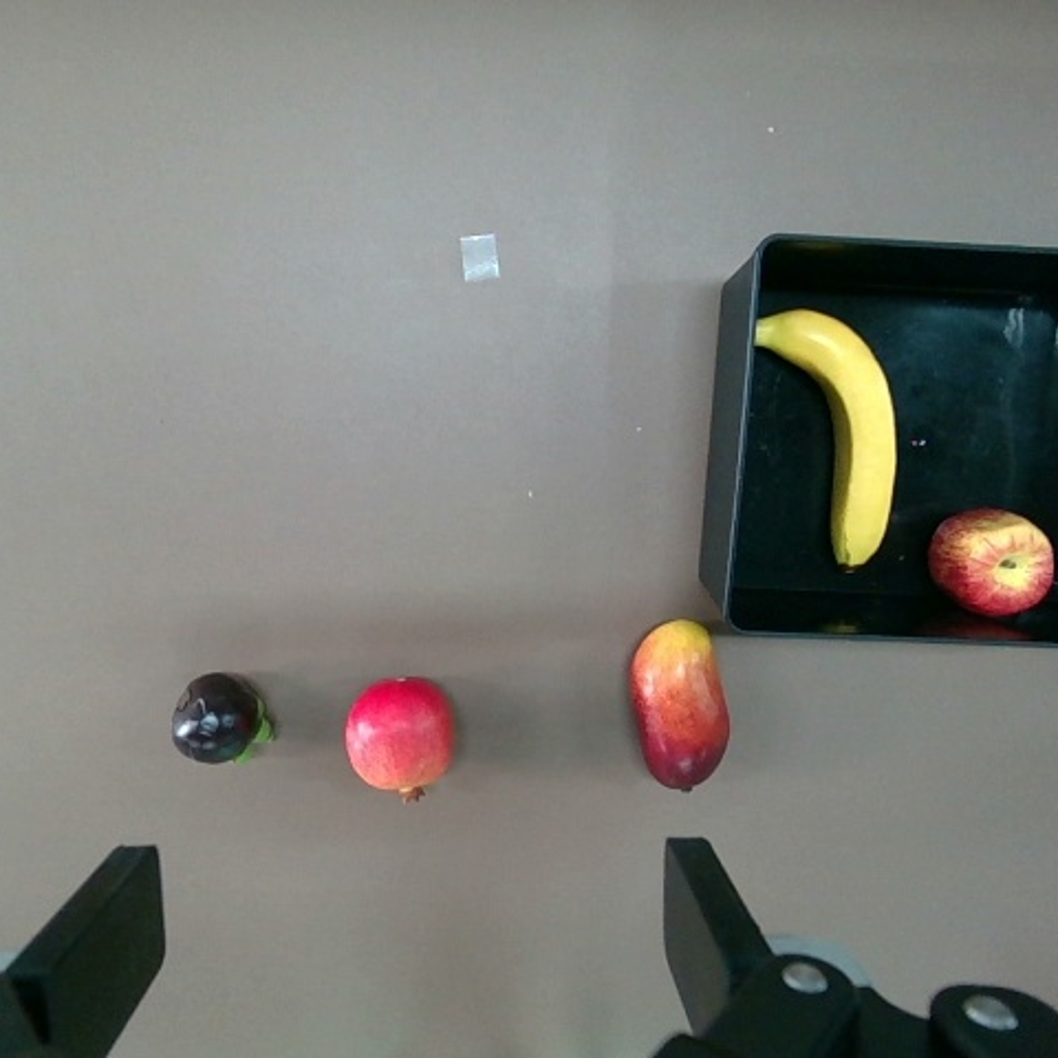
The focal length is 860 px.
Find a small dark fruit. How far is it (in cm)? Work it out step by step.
Position in the image: (221, 719)
Opposite edges: (172, 741), (261, 696)
Span in the image = sqrt((261 - 172)^2 + (741 - 696)^2) = 100 px
Real span: about 6.6 cm
Depth = focal length * real span / span in the image = 860 * 6.6 / 100 = 56.8 cm
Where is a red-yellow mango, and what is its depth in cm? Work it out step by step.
Position in the image: (679, 704)
Opposite edges: (661, 625), (696, 784)
Span in the image = sqrt((696 - 661)^2 + (784 - 625)^2) = 163 px
Real span: about 11.3 cm
Depth = focal length * real span / span in the image = 860 * 11.3 / 163 = 59.6 cm
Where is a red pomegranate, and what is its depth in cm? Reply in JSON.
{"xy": [404, 737], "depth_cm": 57.4}
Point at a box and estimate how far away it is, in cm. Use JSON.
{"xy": [1041, 311], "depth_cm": 59.8}
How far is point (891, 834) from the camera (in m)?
0.657
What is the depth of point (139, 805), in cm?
65.3
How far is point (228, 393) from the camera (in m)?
0.605
